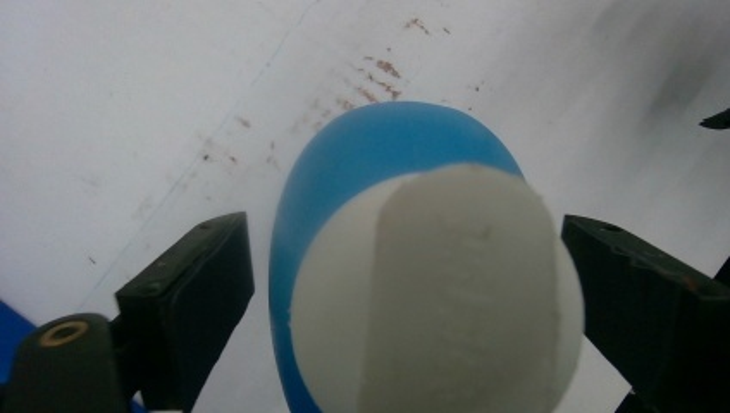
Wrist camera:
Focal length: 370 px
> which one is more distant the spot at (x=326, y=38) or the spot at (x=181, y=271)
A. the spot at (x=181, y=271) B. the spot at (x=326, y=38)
B
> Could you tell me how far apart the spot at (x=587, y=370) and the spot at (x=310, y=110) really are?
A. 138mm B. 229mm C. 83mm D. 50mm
B
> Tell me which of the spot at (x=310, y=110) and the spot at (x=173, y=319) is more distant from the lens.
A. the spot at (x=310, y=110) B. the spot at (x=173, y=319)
A
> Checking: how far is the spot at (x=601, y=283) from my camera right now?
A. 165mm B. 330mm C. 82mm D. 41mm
C
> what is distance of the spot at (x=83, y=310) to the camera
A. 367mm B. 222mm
B
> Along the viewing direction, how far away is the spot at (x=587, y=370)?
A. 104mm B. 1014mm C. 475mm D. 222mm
D
